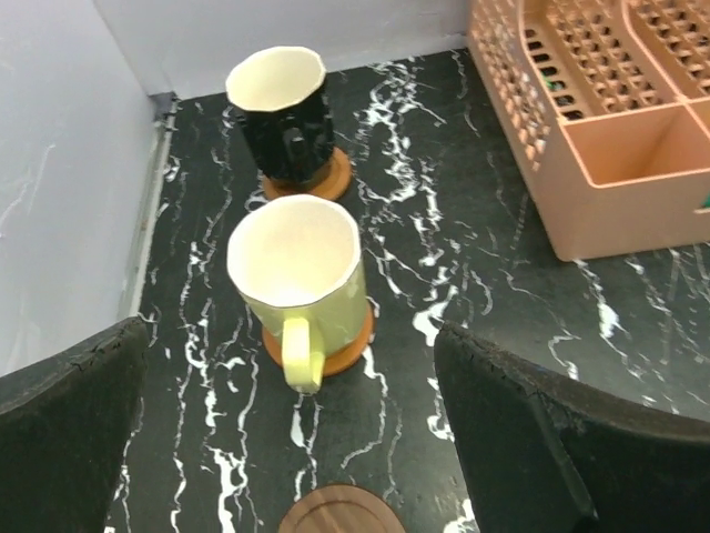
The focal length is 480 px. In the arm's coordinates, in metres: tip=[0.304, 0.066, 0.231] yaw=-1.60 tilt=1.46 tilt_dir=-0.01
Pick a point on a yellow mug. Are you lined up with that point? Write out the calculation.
Yellow mug: at (294, 244)
Spot straight below the gripper: (354, 469)
Gap right in the picture ≈ -0.020 m
Gap up in the picture ≈ 0.113 m
Picture right, in the arm's axes = (cos(yaw), sin(yaw)) = (cos(-1.60), sin(-1.60)) = (-0.029, -1.000)
Picture up, in the arm's axes = (-sin(yaw), cos(yaw)) = (1.000, -0.029)
Move = gap right × picture right + gap up × picture up = -0.020 × (-0.029, -1.000) + 0.113 × (1.000, -0.029) = (0.114, 0.017) m
Target = tip + move = (0.304, 0.066) + (0.114, 0.017) = (0.418, 0.083) m
Distance to move = √(0.114² + 0.017²) = 0.115 m
Lined up (within 0.02 m)? 0.115 ≥ 0.02, so no
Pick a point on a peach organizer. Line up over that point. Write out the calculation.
Peach organizer: at (628, 80)
Spot straight below the gripper: (354, 469)
Gap right in the picture ≈ 0.249 m
Gap up in the picture ≈ 0.276 m
Picture right, in the arm's axes = (cos(yaw), sin(yaw)) = (cos(-1.60), sin(-1.60)) = (-0.029, -1.000)
Picture up, in the arm's axes = (-sin(yaw), cos(yaw)) = (1.000, -0.029)
Move = gap right × picture right + gap up × picture up = 0.249 × (-0.029, -1.000) + 0.276 × (1.000, -0.029) = (0.269, -0.257) m
Target = tip + move = (0.304, 0.066) + (0.269, -0.257) = (0.573, -0.191) m
Distance to move = √(0.269² + (-0.257)²) = 0.372 m
Lined up before the move (within 0.02 m)? 0.372 ≥ 0.02, so no
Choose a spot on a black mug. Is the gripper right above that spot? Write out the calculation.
Black mug: at (275, 83)
Spot straight below the gripper: (354, 469)
Gap right in the picture ≈ -0.037 m
Gap up in the picture ≈ 0.284 m
Picture right, in the arm's axes = (cos(yaw), sin(yaw)) = (cos(-1.60), sin(-1.60)) = (-0.029, -1.000)
Picture up, in the arm's axes = (-sin(yaw), cos(yaw)) = (1.000, -0.029)
Move = gap right × picture right + gap up × picture up = -0.037 × (-0.029, -1.000) + 0.284 × (1.000, -0.029) = (0.285, 0.029) m
Target = tip + move = (0.304, 0.066) + (0.285, 0.029) = (0.589, 0.095) m
Distance to move = √(0.285² + 0.029²) = 0.286 m
Lined up (within 0.02 m)? 0.286 ≥ 0.02, so no
